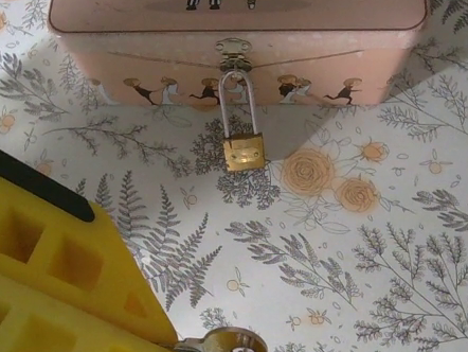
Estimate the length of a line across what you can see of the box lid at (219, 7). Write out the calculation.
True size: about 23.8 cm
Edges: (51, 7), (426, 7)
Apparent size = 426 - 51 = 375 px
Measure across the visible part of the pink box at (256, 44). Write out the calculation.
True size: about 22.6 cm
Edges: (64, 44), (414, 44)
Apparent size = 414 - 64 = 350 px
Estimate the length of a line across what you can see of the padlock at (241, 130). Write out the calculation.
True size: about 7.0 cm
Edges: (234, 70), (246, 169)
Apparent size = sqrt((246 - 234)^2 + (169 - 70)^2) = 100 px
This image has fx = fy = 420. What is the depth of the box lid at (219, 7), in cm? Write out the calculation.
Depth = focal length * true size / apparent size = 420 * 23.8 / 375 = 26.7 cm
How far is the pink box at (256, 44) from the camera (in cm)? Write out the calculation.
Depth = focal length * true size / apparent size = 420 * 22.6 / 350 = 27.1 cm
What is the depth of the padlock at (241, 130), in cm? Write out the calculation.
Depth = focal length * true size / apparent size = 420 * 7.0 / 100 = 29.4 cm
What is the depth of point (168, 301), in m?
0.30
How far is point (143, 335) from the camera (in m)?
0.09
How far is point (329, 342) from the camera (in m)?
0.29
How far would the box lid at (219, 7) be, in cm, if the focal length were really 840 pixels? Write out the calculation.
Depth = focal length * true size / apparent size = 840 * 23.8 / 375 = 53.3 cm
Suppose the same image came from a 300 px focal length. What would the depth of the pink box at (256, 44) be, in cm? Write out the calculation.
Depth = focal length * true size / apparent size = 300 * 22.6 / 350 = 19.4 cm
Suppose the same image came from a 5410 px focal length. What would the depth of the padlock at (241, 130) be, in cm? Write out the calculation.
Depth = focal length * true size / apparent size = 5410 * 7.0 / 100 = 378.7 cm
